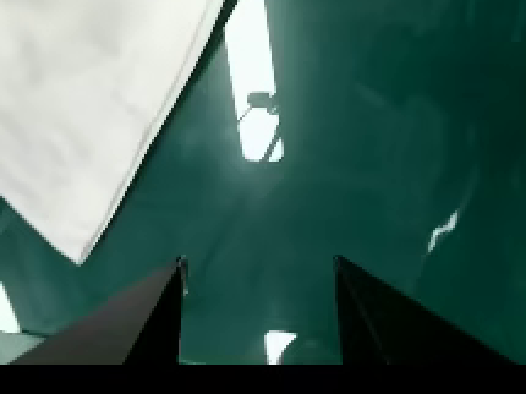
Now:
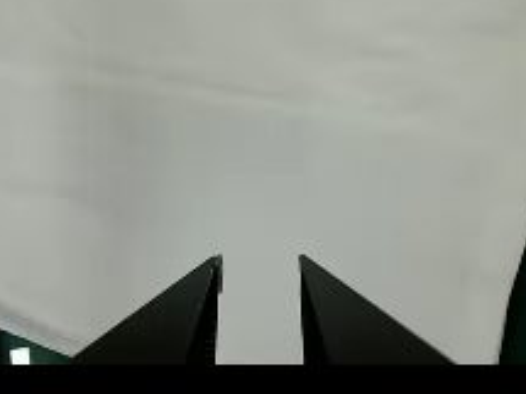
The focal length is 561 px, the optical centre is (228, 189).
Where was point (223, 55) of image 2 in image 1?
out of view
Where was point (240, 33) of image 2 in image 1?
out of view
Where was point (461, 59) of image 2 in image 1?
out of view
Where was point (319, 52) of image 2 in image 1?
out of view
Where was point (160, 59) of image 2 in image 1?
out of view
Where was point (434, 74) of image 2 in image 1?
out of view
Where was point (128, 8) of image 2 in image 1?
out of view
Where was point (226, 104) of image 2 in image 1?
out of view
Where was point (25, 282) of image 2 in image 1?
out of view
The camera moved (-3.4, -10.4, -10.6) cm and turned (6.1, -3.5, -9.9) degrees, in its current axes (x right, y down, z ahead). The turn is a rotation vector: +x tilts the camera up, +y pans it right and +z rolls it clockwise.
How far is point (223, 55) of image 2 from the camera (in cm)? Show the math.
Match in image 1: out of view, so can't triangulate
Depth ~ 33.4 cm
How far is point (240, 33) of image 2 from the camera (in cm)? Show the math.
Match in image 1: out of view, so can't triangulate
Depth ~ 32.6 cm
